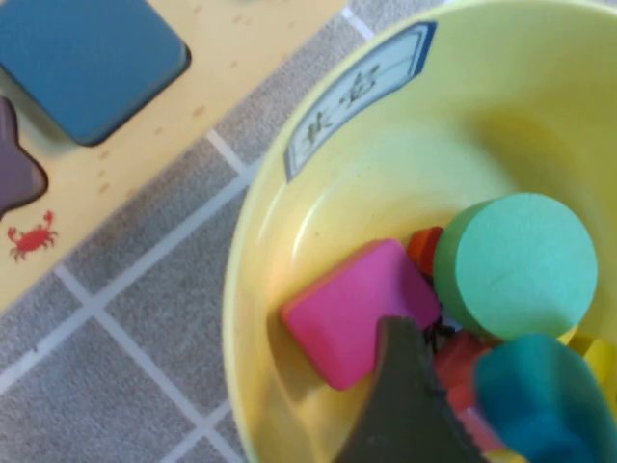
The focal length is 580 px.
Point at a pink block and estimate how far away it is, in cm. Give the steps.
Position in the image: (357, 308)
Endpoints: (305, 354), (420, 271)
Apparent size = √((420 - 305)² + (354 - 271)²) = 142 px
Actual size ≈ 3.5 cm
Depth = focal length · actual size / apparent size = 580 · 3.5 / 142 = 14.3 cm
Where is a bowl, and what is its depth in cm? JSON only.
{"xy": [318, 193], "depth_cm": 15.1}
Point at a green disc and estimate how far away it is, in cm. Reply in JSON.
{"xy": [517, 265], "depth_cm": 13.7}
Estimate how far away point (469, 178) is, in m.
0.16
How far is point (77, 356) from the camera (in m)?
0.14
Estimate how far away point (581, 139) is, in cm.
15.1
